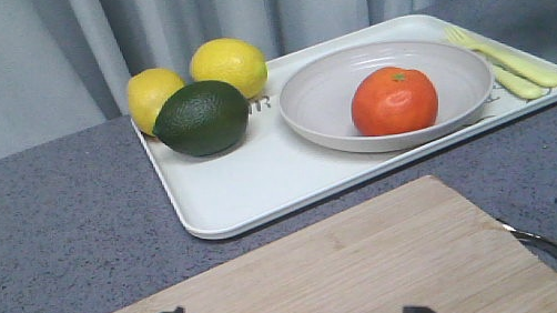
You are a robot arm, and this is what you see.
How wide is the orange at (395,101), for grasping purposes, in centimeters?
6.8cm, roughly.

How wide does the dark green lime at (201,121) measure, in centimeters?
It's about 7.3cm across.

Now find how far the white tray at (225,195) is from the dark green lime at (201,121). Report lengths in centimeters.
That's roughly 6.9cm.

